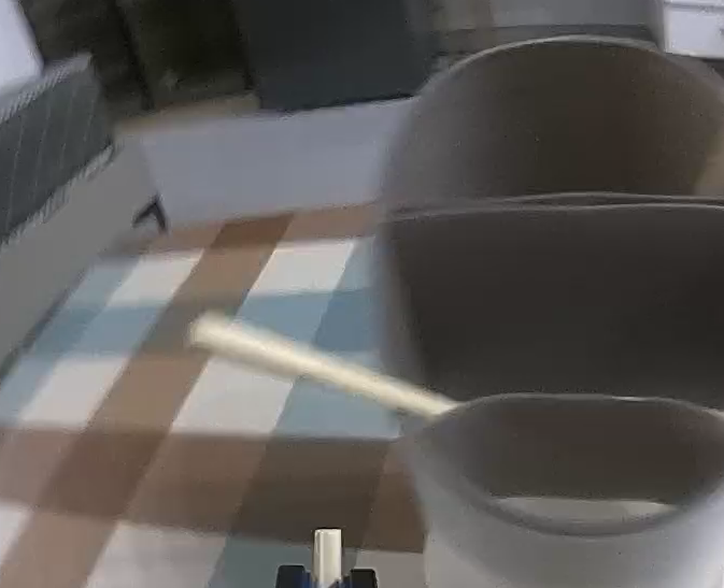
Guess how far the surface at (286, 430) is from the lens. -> The camera is 325 millimetres from the surface at (286, 430).
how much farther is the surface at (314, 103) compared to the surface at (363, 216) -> Close to 1377 millimetres.
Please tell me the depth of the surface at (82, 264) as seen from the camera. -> The camera is 1050 millimetres from the surface at (82, 264).
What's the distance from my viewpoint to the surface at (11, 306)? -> The depth is 894 millimetres.
